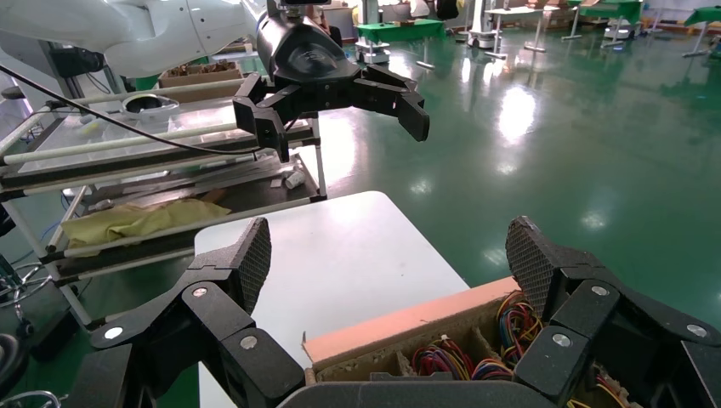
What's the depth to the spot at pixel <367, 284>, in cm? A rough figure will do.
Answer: The z-distance from the camera to the spot at pixel <367, 284> is 85 cm.
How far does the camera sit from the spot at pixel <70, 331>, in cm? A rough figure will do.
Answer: The spot at pixel <70, 331> sits 164 cm from the camera.
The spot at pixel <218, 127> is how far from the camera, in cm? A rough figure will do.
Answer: The spot at pixel <218, 127> is at a depth of 129 cm.
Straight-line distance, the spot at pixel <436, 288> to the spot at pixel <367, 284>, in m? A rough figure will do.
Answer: The real-world distance between the spot at pixel <436, 288> and the spot at pixel <367, 284> is approximately 0.16 m.
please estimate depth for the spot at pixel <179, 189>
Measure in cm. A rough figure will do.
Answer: The z-distance from the camera to the spot at pixel <179, 189> is 182 cm.
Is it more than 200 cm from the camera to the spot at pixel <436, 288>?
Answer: no
